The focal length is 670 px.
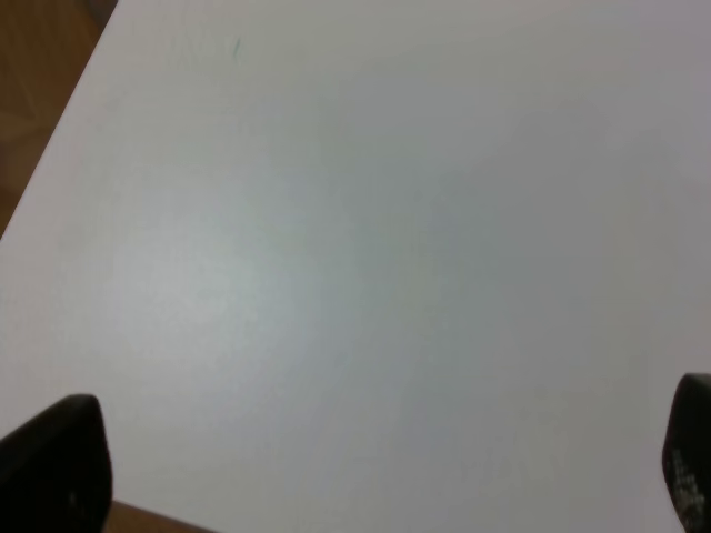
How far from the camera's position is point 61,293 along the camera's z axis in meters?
0.337

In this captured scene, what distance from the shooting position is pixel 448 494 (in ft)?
0.988

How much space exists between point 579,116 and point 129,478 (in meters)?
0.288

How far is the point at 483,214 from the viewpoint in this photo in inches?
13.60

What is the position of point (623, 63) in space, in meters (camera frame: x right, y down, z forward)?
(0.147, -0.109, 0.373)

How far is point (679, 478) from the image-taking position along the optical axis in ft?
0.354

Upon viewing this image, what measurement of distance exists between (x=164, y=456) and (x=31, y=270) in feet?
0.387

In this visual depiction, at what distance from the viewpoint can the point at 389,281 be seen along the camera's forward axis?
1.099ft

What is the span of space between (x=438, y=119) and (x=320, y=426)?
0.567ft

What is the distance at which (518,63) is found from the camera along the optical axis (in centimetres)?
37.5

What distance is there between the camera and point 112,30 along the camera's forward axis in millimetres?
390

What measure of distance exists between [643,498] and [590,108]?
197 millimetres

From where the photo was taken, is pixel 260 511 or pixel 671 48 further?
pixel 671 48

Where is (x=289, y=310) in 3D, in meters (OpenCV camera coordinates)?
(-0.032, 0.023, 0.331)

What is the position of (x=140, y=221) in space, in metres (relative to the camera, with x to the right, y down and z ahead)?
(-0.110, -0.021, 0.349)

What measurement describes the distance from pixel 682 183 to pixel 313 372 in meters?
0.211

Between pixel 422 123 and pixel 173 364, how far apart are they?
17.9 centimetres

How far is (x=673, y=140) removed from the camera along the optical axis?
1.171ft

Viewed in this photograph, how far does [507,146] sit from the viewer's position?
358 millimetres
